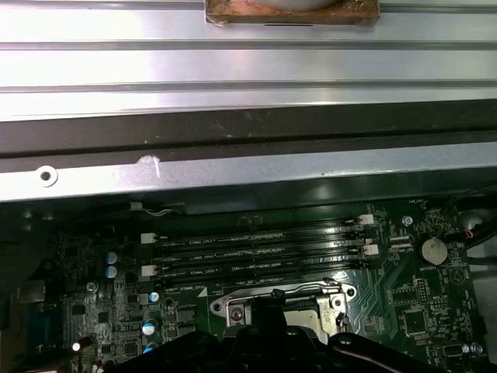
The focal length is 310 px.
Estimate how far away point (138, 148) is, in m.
0.07
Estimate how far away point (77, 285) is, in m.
0.20
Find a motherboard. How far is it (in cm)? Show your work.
Location: (375, 273)
Edges: (61, 308), (472, 283)
Size in the image = √((472 − 61)² + (308 − 283)²) = 412 px
Real size ≈ 29.5 cm
Distance = focal length × real size ÷ size in the image = 310 × 29.5 ÷ 412 = 22.2 cm
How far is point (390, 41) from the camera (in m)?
0.28
